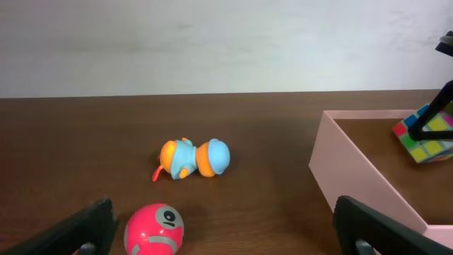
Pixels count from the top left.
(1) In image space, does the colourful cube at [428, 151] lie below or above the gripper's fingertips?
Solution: Above
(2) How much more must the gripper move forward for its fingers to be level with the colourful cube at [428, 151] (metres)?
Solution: 0.174m
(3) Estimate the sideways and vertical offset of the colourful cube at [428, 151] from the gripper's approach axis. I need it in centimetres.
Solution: Right 25.4cm, then down 8.0cm
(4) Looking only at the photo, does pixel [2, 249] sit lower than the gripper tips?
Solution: Yes
